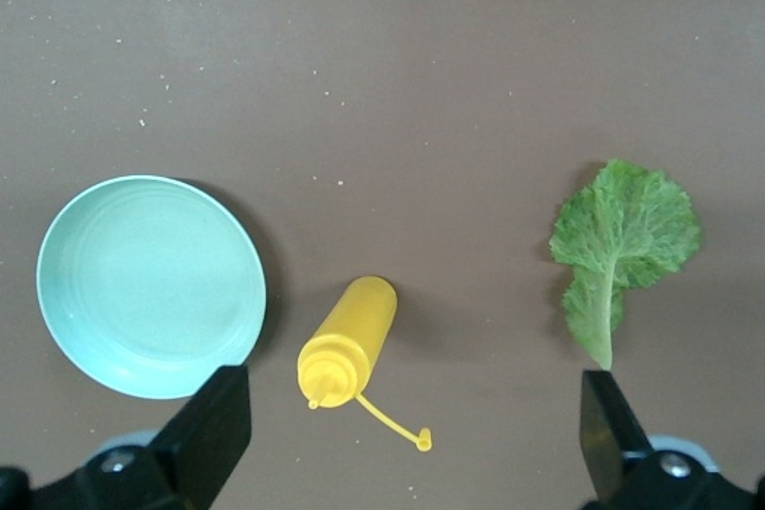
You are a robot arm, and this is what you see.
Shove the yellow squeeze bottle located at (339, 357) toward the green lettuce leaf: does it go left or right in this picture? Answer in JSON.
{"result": "right"}
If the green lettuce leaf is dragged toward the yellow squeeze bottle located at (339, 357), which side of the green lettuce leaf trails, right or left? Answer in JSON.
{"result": "right"}
